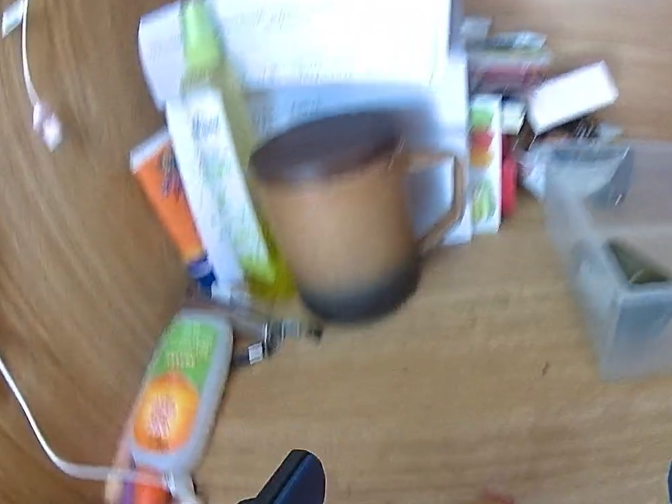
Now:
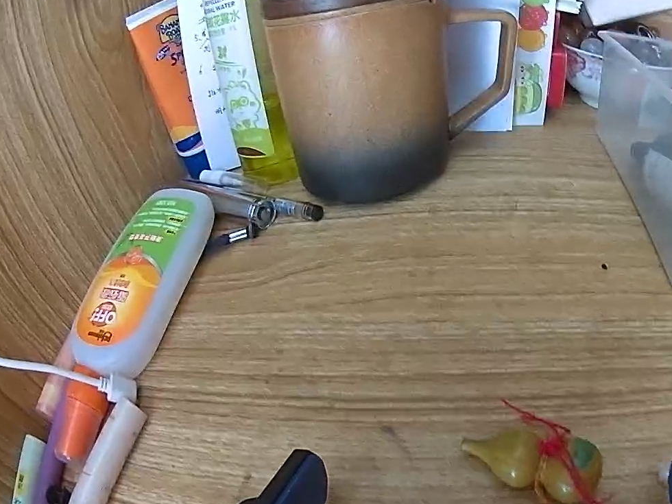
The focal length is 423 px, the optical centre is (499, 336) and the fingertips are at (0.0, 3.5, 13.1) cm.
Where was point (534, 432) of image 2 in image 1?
out of view
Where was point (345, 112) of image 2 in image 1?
[332, 262]
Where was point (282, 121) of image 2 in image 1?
[278, 252]
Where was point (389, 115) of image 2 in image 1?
[367, 259]
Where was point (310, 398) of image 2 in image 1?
[332, 487]
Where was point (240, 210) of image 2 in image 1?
[254, 332]
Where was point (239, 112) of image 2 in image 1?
[243, 248]
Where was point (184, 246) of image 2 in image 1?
[214, 366]
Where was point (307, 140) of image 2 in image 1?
[304, 281]
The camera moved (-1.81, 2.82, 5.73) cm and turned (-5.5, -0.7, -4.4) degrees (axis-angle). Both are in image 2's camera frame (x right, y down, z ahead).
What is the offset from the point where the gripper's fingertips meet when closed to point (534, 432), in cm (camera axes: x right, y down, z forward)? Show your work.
Match in image 1: out of view, so can't triangulate
Estimated depth ≈ 12.5 cm
Right of the camera = (x - centre x) × depth / focal length = (534 - 499) × 12.5 / 423 = 1.0 cm
Down from the camera = (y - centre y) × depth / focal length = (432 - 336) × 12.5 / 423 = 2.8 cm
Offset = (right, down, depth) - fingertips = (1.0, 2.8, 12.5) - (0.0, 3.5, 13.1) = (1.0, -0.7, -0.6) cm
Would closing now pinch that exact spot? yes
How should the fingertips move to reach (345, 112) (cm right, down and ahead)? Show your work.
Match in image 1: (332, 262)
Lens distortion: too large to triangulate
Estimated depth ≈ 15.9 cm
Right of the camera ≈ -6.8 cm
Down from the camera ≈ -9.9 cm
Offset = (right, down, depth) - fingertips = (-6.8, -9.9, 15.9) - (0.0, 3.5, 13.1) = (-6.8, -13.4, 2.8) cm
Would closing now pinch that exact spot? no
